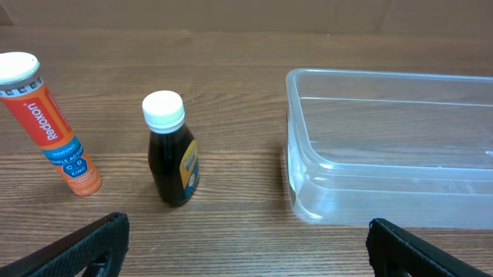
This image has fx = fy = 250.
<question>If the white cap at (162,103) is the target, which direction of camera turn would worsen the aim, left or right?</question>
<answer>Right.</answer>
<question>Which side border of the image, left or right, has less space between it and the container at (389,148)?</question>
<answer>Right.</answer>
